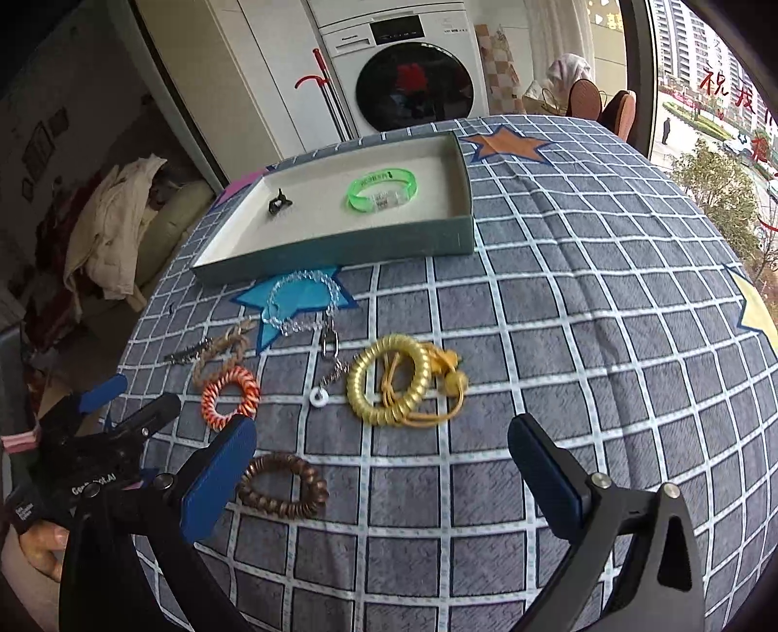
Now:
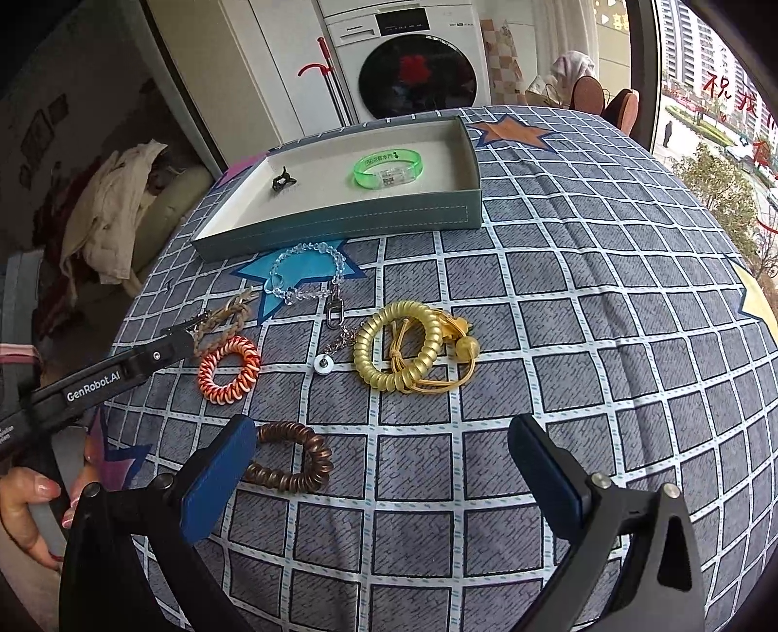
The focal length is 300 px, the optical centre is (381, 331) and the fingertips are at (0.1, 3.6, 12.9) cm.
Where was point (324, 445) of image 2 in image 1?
[319, 476]
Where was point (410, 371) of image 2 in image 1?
[400, 406]
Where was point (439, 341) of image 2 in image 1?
[428, 376]
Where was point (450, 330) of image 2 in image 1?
[440, 364]
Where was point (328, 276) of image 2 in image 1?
[323, 306]
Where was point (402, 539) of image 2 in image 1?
[393, 562]
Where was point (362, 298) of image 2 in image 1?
[355, 330]
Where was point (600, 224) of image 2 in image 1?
[596, 243]
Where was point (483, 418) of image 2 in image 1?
[470, 450]
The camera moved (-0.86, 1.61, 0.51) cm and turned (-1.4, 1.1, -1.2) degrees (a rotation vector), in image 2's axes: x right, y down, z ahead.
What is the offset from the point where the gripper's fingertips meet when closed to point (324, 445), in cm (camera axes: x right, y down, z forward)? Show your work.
Match in image 1: (319, 476)
Lens distortion: too large to triangulate
Depth by eye: about 15.1 cm
Right of the camera: about -3.0 cm
Down from the camera: about 6.1 cm
From the fingertips = (right, down, depth) - fingertips = (-3.0, 6.1, 15.1) - (0.1, 3.6, 12.9) = (-3.1, 2.5, 2.2) cm
Is that point where the fingertips would close? no
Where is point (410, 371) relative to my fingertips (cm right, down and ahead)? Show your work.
Match in image 1: (400, 406)
Lens distortion: small
Without the rotation = (400, 406) rotated by (1.4, -1.1, 1.2) degrees = (393, 399)
Disparity in y = 399 - 371 = 28 px
Pixels from centre = 399 - 331 = 68 px
Depth = (focal length * move down - pixels from centre * move ahead) / disparity = (300 * 1.61 - 68 * 0.51) / 28 = (483 - 34.68) / 28 = 448.32 / 28 = 16.0 cm
Right of the camera = (x - centre x) * depth / focal length = (410 - 381) * 16.0 / 300 = 1.5 cm
Down from the camera = (y - centre y) * depth / focal length = (371 - 331) * 16.0 / 300 = 2.1 cm
From the fingertips = (right, down, depth) - fingertips = (1.5, 2.1, 16.0) - (0.1, 3.6, 12.9) = (1.4, -1.5, 3.1) cm
Is that point where the fingertips would close? no
